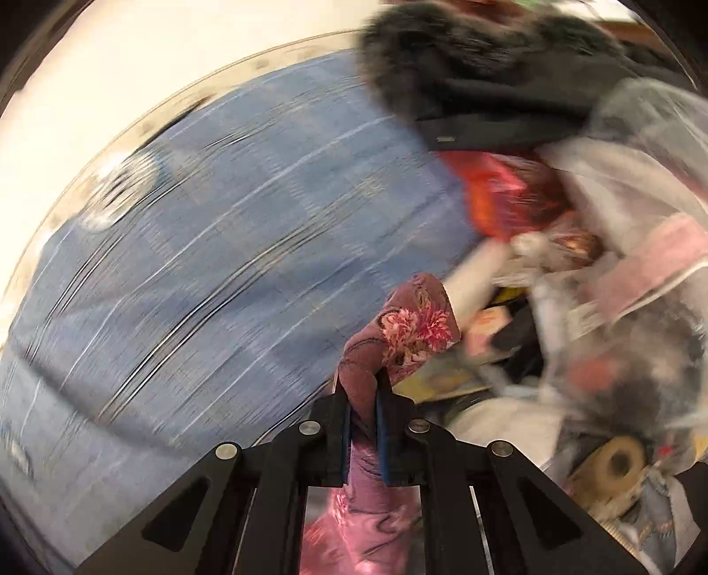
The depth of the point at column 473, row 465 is 0.062 m.
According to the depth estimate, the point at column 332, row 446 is 0.073 m from the camera.
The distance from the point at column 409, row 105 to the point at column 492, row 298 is 0.272 m.
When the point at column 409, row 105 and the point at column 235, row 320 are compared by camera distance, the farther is the point at column 409, row 105.
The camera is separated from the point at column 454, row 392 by 0.233 m.
